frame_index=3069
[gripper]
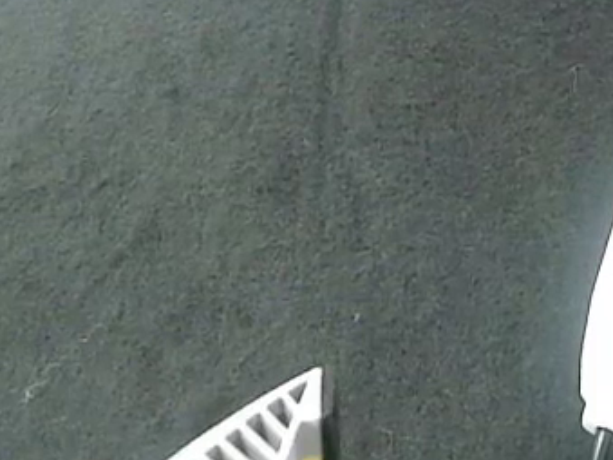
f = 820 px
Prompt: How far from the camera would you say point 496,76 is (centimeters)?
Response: Roughly 23.3 cm.

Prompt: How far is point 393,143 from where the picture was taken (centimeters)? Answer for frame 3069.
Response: I'd say 23.3 cm.

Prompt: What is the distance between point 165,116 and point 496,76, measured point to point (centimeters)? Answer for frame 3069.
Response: Roughly 10.5 cm.

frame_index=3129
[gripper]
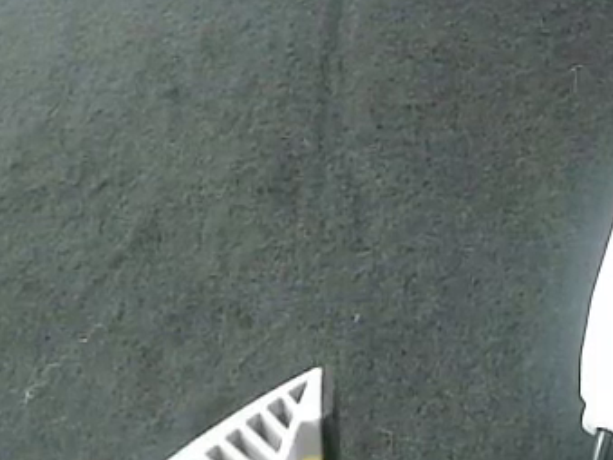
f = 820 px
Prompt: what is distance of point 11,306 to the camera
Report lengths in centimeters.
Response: About 24.7 cm from the camera.

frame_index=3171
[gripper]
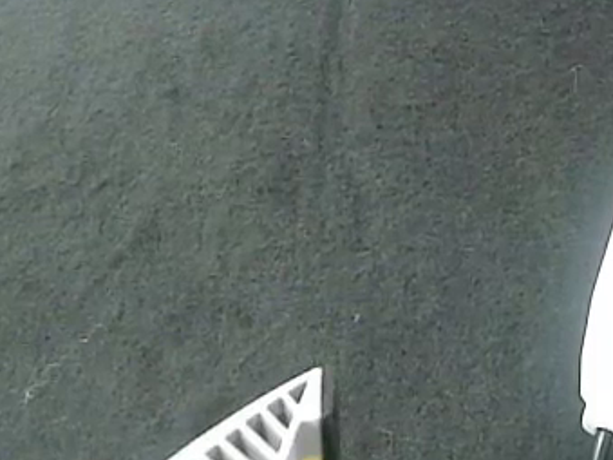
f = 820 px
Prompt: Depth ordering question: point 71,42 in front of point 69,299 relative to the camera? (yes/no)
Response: no

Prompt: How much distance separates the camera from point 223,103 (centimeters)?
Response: Roughly 26.3 cm.

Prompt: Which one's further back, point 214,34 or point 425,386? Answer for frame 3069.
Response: My answer is point 214,34.

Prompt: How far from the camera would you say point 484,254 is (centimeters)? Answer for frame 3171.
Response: Somewhere near 20.5 cm.

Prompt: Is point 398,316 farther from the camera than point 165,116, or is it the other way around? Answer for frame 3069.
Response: Point 165,116 is the farther one.

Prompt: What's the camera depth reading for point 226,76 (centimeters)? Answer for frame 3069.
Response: It's roughly 26.9 cm from the lens.

